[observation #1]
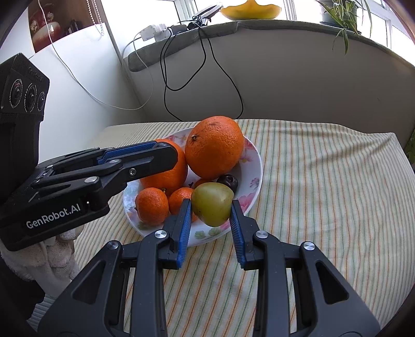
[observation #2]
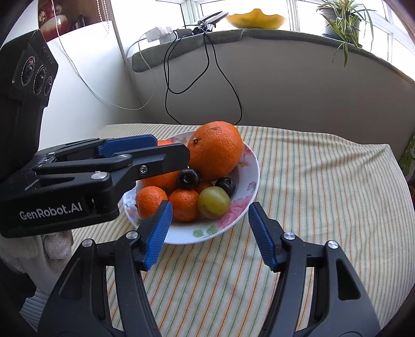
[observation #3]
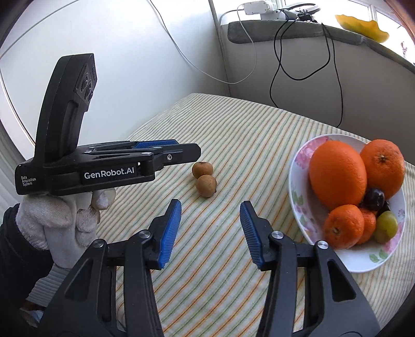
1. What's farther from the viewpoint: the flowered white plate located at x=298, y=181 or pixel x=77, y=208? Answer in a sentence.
Comparing pixel x=77, y=208 and the flowered white plate located at x=298, y=181, the more distant object is the flowered white plate located at x=298, y=181.
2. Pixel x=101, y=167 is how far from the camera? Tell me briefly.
Pixel x=101, y=167 appears at a camera distance of 8.1 cm.
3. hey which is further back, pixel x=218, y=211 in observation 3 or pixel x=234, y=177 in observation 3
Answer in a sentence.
Between pixel x=218, y=211 in observation 3 and pixel x=234, y=177 in observation 3, the object deeper in the scene is pixel x=234, y=177 in observation 3.
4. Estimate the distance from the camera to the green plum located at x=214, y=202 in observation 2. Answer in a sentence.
The photo places the green plum located at x=214, y=202 in observation 2 at a depth of 14.4 cm.
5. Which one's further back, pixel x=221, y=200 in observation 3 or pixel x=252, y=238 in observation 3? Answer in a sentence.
When pixel x=221, y=200 in observation 3 and pixel x=252, y=238 in observation 3 are compared by camera distance, the farther is pixel x=221, y=200 in observation 3.
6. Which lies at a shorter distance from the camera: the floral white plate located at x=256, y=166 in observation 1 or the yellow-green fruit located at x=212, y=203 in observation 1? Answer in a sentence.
Comparing the floral white plate located at x=256, y=166 in observation 1 and the yellow-green fruit located at x=212, y=203 in observation 1, the smaller distance from the camera belongs to the yellow-green fruit.
